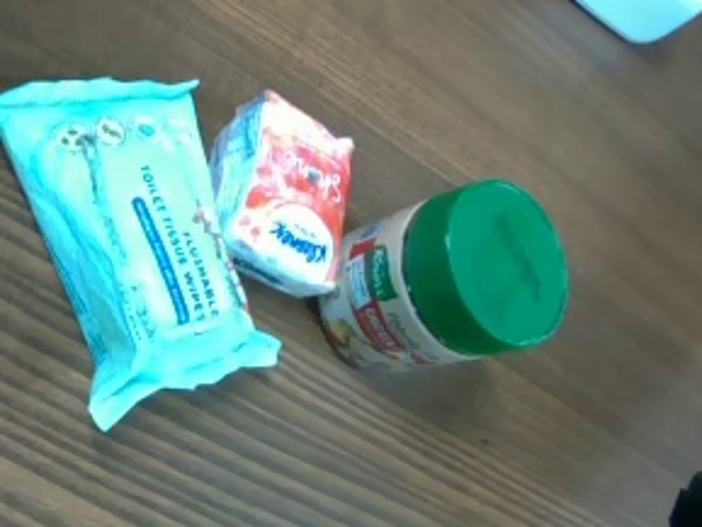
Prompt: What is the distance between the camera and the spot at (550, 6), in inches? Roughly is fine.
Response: 21 in

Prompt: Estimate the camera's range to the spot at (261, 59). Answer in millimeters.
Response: 366 mm

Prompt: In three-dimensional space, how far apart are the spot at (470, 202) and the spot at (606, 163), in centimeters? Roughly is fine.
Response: 25 cm

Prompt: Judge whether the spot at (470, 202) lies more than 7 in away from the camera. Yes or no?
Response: yes

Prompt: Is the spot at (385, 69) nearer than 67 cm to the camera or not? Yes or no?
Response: yes

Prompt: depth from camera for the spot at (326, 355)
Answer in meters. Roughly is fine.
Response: 0.35 m

